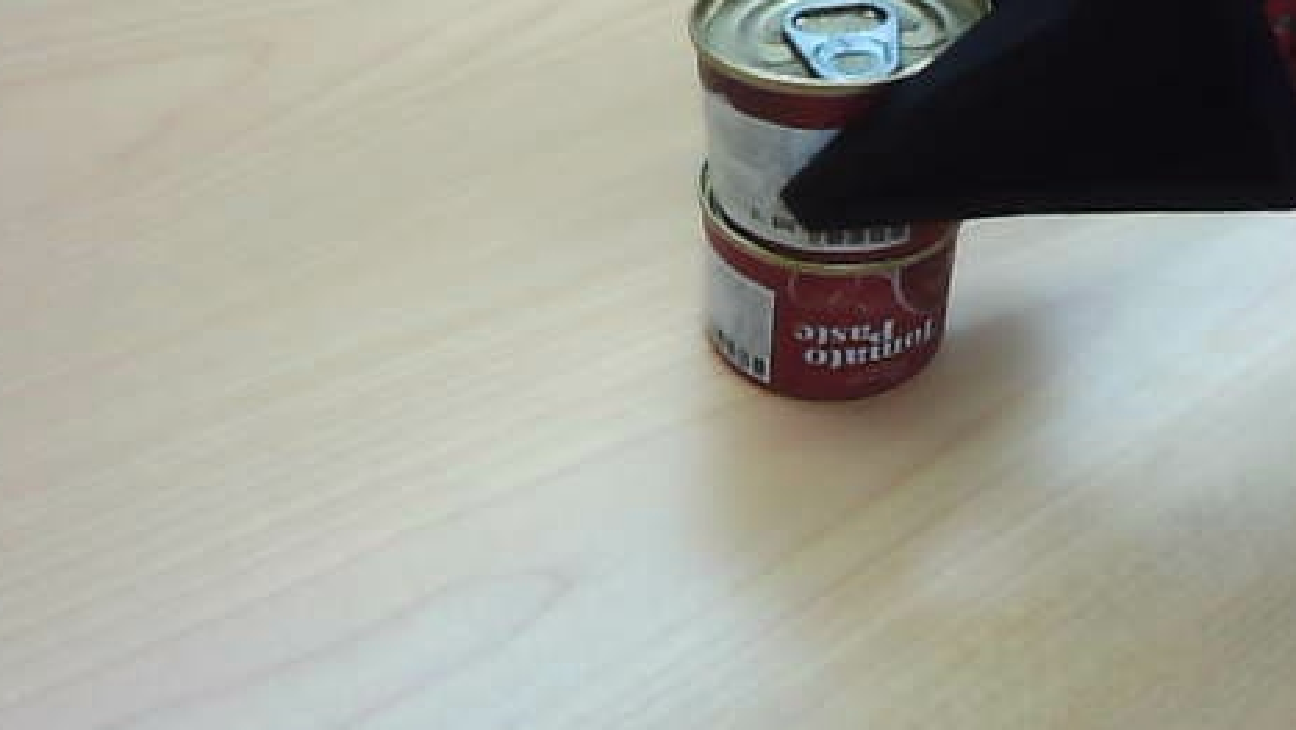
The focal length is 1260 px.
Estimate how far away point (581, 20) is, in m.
0.369
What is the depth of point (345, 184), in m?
0.307
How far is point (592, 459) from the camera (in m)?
0.245
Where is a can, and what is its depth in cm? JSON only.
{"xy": [806, 326], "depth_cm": 24.4}
